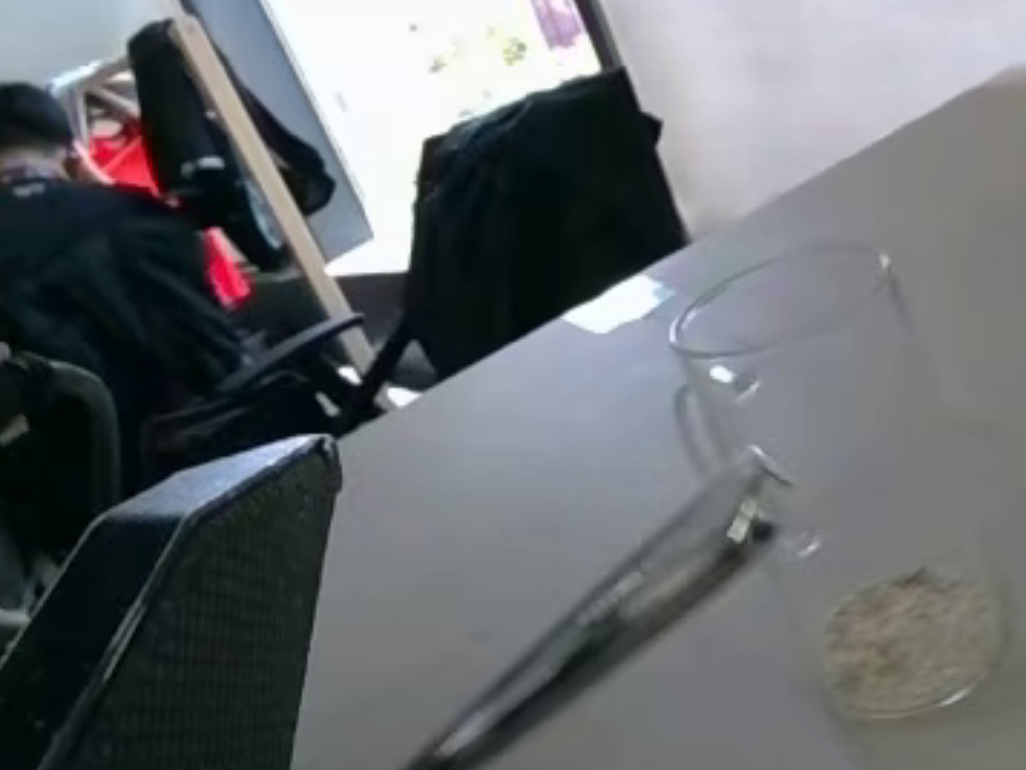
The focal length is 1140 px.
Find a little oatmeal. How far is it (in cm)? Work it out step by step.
Position in the image: (906, 642)
Opposite edges: (825, 670), (1004, 615)
Apparent span = √((1004 - 825)² + (670 - 615)²) = 187 px
Physical span ≈ 5.7 cm
Depth = focal length · physical span / apparent span = 1140 · 5.7 / 187 = 34.7 cm
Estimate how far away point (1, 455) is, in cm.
21.6
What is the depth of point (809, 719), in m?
0.346
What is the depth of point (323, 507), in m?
0.098
